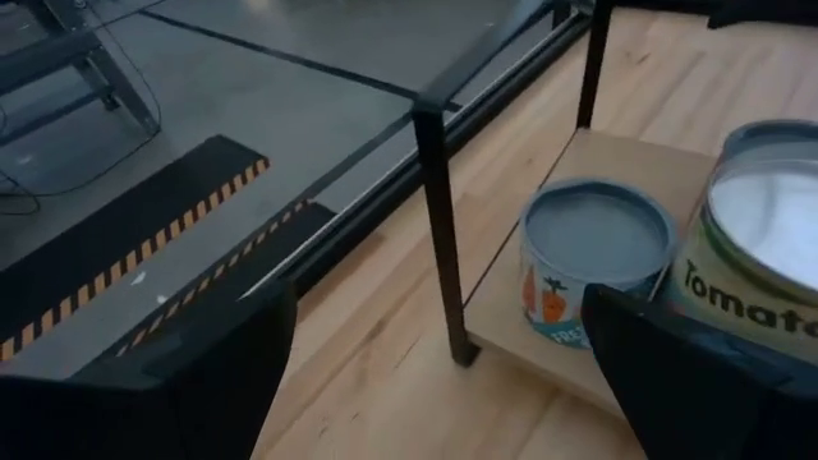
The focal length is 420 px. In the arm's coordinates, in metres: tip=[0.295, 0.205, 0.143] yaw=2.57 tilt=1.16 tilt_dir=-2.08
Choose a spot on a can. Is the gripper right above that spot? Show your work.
Can: at (597, 230)
Spot straight below the gripper: below the image
Offset right in the image ≈ 0.069 m
Offset up in the image ≈ 0.073 m
Image right, in the arm's axes = (cos(yaw), sin(yaw)) = (cos(2.57), sin(2.57)) = (-0.841, 0.541)
Image up, in the arm's axes = (-sin(yaw), cos(yaw)) = (-0.541, -0.841)
Move = offset right × image right + offset up × image up = 0.069 × (-0.841, 0.541) + 0.073 × (-0.541, -0.841) = (-0.098, -0.024) m
Target = tip + move = (0.295, 0.205) + (-0.098, -0.024) = (0.197, 0.181) m
Distance to move = √((-0.098)² + (-0.024)²) = 0.101 m
Lined up (within 0.02 m)? 0.101 ≥ 0.02, so no
